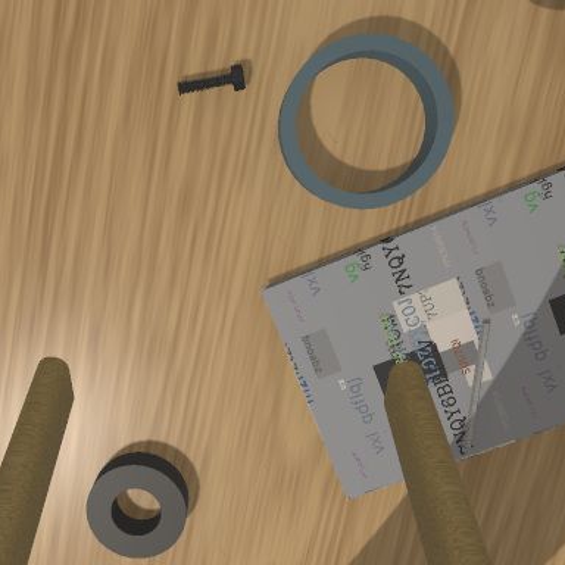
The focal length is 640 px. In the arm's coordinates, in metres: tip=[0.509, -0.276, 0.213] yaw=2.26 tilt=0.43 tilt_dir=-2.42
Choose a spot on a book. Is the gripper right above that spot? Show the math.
Book: at (439, 327)
Spot straight below the gripper: (236, 239)
Offset right in the picture ≈ 0.119 m
Offset up in the picture ≈ -0.050 m
Picture right, in the arm's axes = (cos(yaw), sin(yaw)) = (cos(2.26), sin(2.26)) = (-0.636, 0.772)
Picture up, in the arm's axes = (-sin(yaw), cos(yaw)) = (-0.772, -0.636)
Move = offset right · picture right + offset up · picture up = 0.119 · (-0.636, 0.772) + (-0.050) · (-0.772, -0.636) = (-0.037, 0.124) m
Goal = tip + move = (0.509, -0.276) + (-0.037, 0.124) = (0.472, -0.152) m
Length of the move = √((-0.037)² + 0.124²) = 0.129 m
Lined up (within 0.02 m)? 0.129 ≥ 0.02, so no
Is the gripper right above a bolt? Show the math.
Bolt: at (209, 83)
Spot straight below the gripper: (236, 239)
Offset right in the picture ≈ -0.015 m
Offset up in the picture ≈ 0.090 m
Picture right, in the arm's axes = (cos(yaw), sin(yaw)) = (cos(2.26), sin(2.26)) = (-0.636, 0.772)
Picture up, in the arm's axes = (-sin(yaw), cos(yaw)) = (-0.772, -0.636)
Move = offset right · picture right + offset up · picture up = -0.015 · (-0.636, 0.772) + 0.090 · (-0.772, -0.636) = (-0.060, -0.069) m
Goal = tip + move = (0.509, -0.276) + (-0.060, -0.069) = (0.449, -0.345) m
Length of the move = √((-0.060)² + (-0.069)²) = 0.091 m
Lined up (within 0.02 m)? 0.091 ≥ 0.02, so no
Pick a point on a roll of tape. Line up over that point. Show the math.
Roll of tape: at (430, 100)
Spot straight below the gripper: (236, 239)
Offset right in the picture ≈ 0.106 m
Offset up in the picture ≈ 0.078 m
Picture right, in the arm's axes = (cos(yaw), sin(yaw)) = (cos(2.26), sin(2.26)) = (-0.636, 0.772)
Picture up, in the arm's axes = (-sin(yaw), cos(yaw)) = (-0.772, -0.636)
Move = offset right · picture right + offset up · picture up = 0.106 · (-0.636, 0.772) + 0.078 · (-0.772, -0.636) = (-0.128, 0.032) m
Goal = tip + move = (0.509, -0.276) + (-0.128, 0.032) = (0.381, -0.244) m
Length of the move = √((-0.128)² + 0.032²) = 0.132 m
Lined up before moving (within 0.02 m)? 0.132 ≥ 0.02, so no
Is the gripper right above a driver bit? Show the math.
Driver bit: at (477, 384)
Spot straight below the gripper: (236, 239)
Offset right in the picture ≈ 0.142 m
Offset up in the picture ≈ -0.084 m
Picture right, in the arm's axes = (cos(yaw), sin(yaw)) = (cos(2.26), sin(2.26)) = (-0.636, 0.772)
Picture up, in the arm's axes = (-sin(yaw), cos(yaw)) = (-0.772, -0.636)
Move = offset right · picture right + offset up · picture up = 0.142 · (-0.636, 0.772) + (-0.084) · (-0.772, -0.636) = (-0.025, 0.163) m
Goal = tip + move = (0.509, -0.276) + (-0.025, 0.163) = (0.484, -0.113) m
Length of the move = √((-0.025)² + 0.163²) = 0.165 m
Lined up (within 0.02 m)? 0.165 ≥ 0.02, so no
